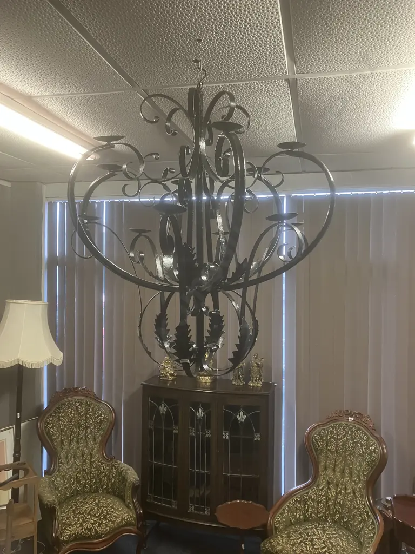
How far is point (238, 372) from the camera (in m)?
3.321
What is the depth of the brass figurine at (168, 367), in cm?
350.7
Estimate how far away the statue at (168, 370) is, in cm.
350.7
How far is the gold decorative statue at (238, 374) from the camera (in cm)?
335.9
